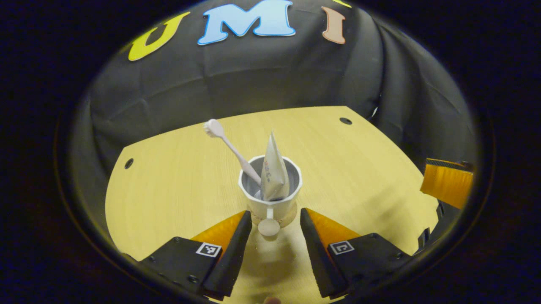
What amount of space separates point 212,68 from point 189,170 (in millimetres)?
390

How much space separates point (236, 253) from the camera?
0.068 metres

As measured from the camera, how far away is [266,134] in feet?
1.129

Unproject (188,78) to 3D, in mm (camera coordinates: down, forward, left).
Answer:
(-318, 341, 300)

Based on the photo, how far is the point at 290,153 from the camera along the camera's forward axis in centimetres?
29.4

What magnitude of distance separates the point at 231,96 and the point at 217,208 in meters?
0.447

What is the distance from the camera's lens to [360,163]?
0.894ft

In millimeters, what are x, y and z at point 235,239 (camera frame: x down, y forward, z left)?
(71, 81, 27)

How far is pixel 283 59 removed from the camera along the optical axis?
0.366 meters

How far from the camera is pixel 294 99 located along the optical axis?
505 millimetres

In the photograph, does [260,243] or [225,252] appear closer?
[225,252]

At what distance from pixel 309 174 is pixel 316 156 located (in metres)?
0.058

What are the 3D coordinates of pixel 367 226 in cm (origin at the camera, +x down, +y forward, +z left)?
(14.3, 16.3, -17.1)

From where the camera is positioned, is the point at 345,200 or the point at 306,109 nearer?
the point at 345,200

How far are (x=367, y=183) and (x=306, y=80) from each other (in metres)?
0.444

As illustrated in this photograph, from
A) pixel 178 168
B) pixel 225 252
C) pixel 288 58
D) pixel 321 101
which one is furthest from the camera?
pixel 321 101

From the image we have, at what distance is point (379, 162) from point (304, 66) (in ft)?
1.422

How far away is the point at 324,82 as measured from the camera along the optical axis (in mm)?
430

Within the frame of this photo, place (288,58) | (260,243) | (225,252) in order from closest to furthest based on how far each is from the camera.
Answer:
(225,252)
(260,243)
(288,58)

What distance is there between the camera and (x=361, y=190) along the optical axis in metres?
0.221

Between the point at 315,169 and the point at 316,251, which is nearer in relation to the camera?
the point at 316,251

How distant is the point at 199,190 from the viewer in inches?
8.82

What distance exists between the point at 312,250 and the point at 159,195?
299 millimetres
